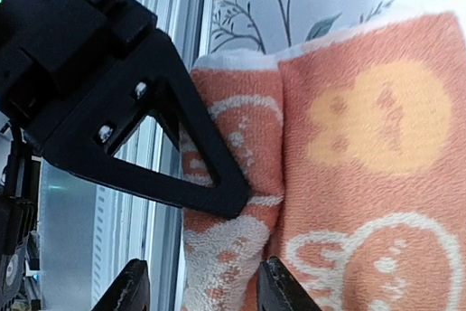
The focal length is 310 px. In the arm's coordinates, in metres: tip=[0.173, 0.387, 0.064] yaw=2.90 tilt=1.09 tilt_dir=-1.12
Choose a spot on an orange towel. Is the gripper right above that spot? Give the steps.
Orange towel: at (351, 129)
Where the gripper would land: (278, 254)
Error right in the picture ≈ 0.038 m
Error up in the picture ≈ 0.046 m
Picture right, in the arm's axes = (cos(yaw), sin(yaw)) = (cos(2.90), sin(2.90)) = (-0.971, 0.239)
Picture up, in the arm's axes = (-sin(yaw), cos(yaw)) = (-0.239, -0.971)
Move = error right · picture right + error up · picture up = 0.038 · (-0.971, 0.239) + 0.046 · (-0.239, -0.971) = (-0.048, -0.036) m
New position = tip + move = (0.173, 0.387) + (-0.048, -0.036) = (0.125, 0.351) m
Distance to move = √((-0.048)² + (-0.036)²) = 0.060 m
Lined up (within 0.02 m)? 0.060 ≥ 0.02, so no
